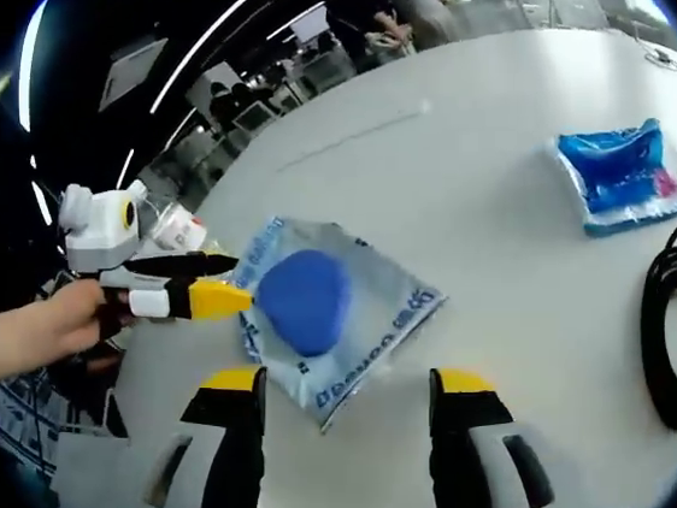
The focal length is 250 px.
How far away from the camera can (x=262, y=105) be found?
246.6cm

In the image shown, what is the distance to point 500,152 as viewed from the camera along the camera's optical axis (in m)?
0.186

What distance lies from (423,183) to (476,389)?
0.602 ft

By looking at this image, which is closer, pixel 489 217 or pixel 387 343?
pixel 387 343

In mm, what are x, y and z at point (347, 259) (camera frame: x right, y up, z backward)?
(7, -4, -194)

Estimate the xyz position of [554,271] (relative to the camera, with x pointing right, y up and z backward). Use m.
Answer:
(0.125, -0.010, -0.108)

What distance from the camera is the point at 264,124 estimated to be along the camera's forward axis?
268.2 centimetres

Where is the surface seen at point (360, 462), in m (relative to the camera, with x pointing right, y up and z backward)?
(0.012, -0.115, -0.105)

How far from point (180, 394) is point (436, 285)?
0.303 metres

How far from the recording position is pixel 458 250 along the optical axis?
157mm

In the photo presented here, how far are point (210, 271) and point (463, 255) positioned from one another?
0.805 ft

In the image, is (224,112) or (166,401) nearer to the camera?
(166,401)

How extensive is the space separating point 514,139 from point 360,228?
0.179m

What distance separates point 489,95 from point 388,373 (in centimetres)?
35.8

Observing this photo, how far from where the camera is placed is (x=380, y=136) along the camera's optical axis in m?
0.325

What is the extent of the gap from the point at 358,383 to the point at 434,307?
0.056 m

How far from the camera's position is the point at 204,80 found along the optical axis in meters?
3.273

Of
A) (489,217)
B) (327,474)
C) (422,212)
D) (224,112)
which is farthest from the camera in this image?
(224,112)

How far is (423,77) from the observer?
419 mm

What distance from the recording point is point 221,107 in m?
2.672

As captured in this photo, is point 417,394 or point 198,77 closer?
point 417,394

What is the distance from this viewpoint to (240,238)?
370mm

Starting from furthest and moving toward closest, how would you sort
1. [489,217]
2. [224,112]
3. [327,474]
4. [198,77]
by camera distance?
[198,77], [224,112], [489,217], [327,474]
